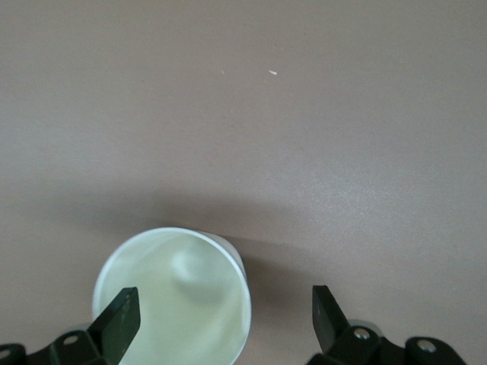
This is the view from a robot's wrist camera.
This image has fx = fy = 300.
The cup @ (x=186, y=273) lies ahead of the gripper tips, along the gripper axis, by 5.3 centimetres.
The arm's lateral step to align the jaws with the cup @ (x=186, y=273) is 3.2 centimetres left.
